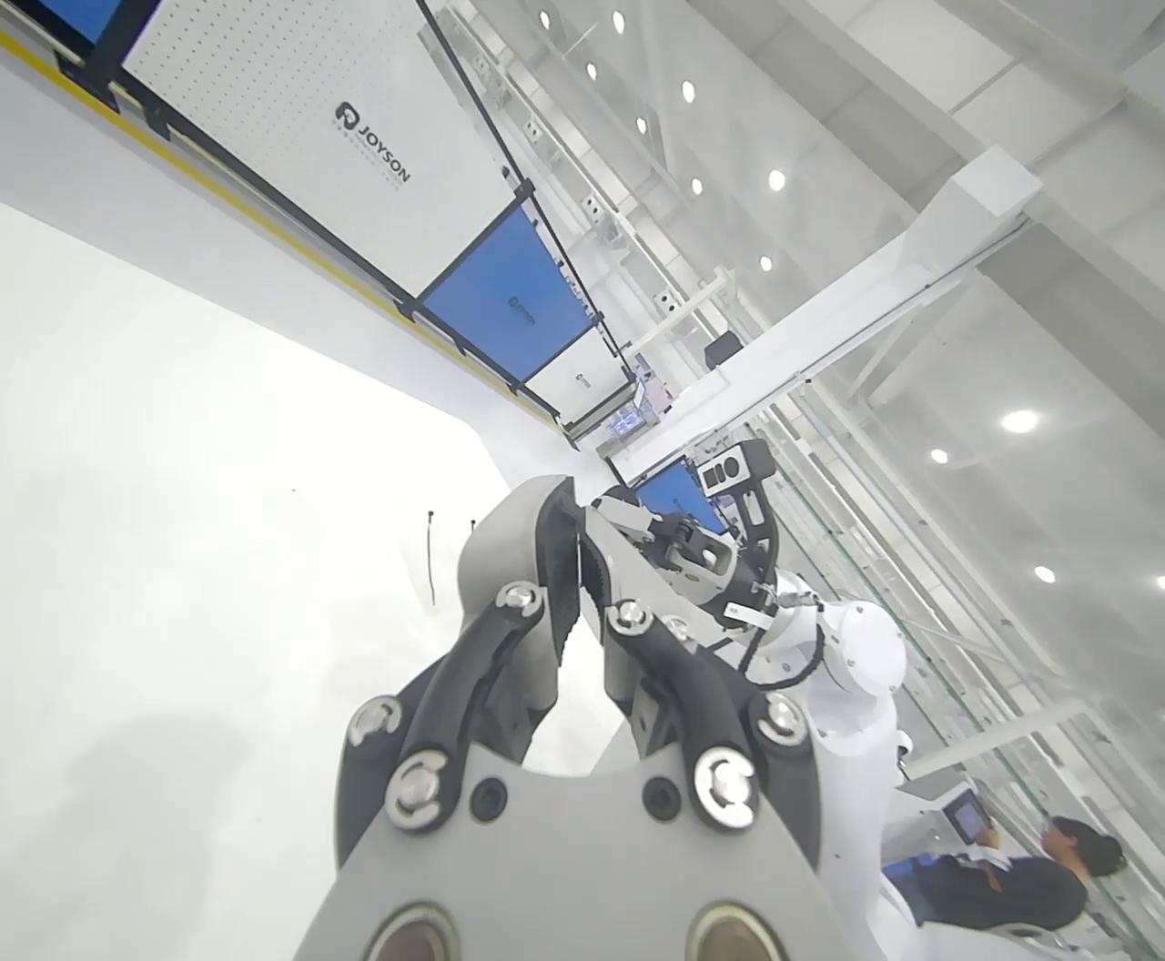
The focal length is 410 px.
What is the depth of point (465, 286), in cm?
226.0
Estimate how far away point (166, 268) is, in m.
1.05
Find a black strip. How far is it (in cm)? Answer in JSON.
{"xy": [523, 191], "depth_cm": 196.2}
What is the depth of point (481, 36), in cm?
439.1
